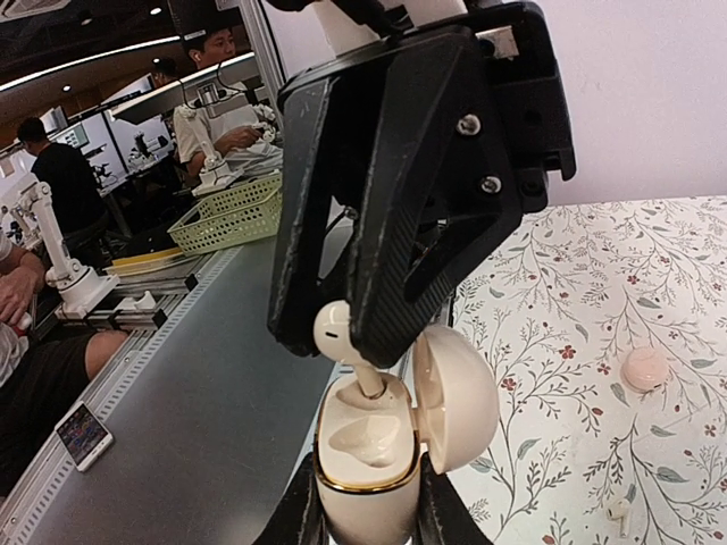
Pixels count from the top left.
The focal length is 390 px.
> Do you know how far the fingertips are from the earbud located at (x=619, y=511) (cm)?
27.3
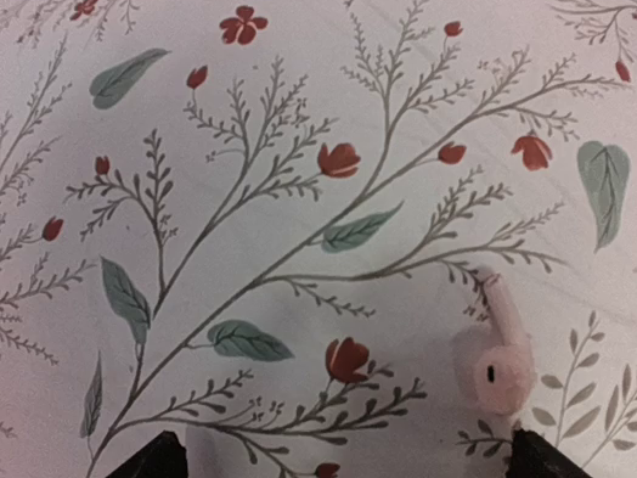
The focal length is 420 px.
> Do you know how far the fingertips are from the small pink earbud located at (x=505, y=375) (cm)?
4.4
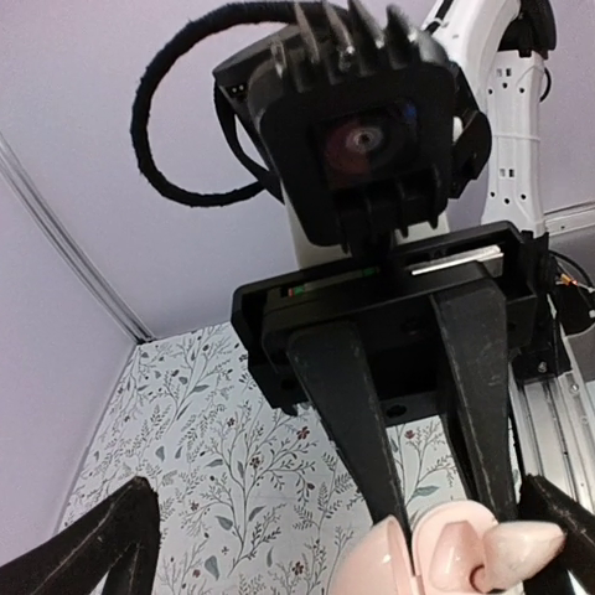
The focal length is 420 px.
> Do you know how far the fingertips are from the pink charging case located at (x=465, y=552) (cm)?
3.3
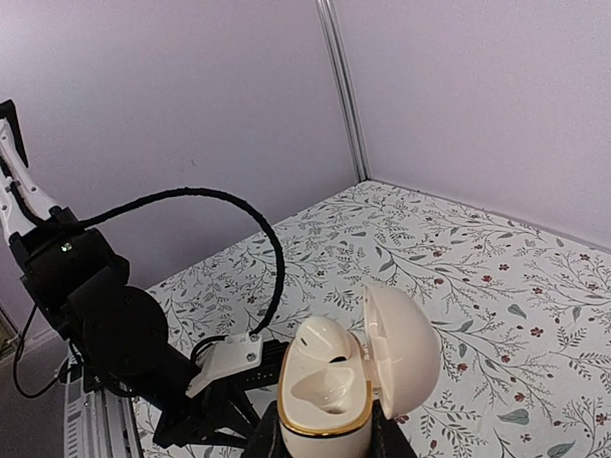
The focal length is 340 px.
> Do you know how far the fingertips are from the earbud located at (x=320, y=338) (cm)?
2.6
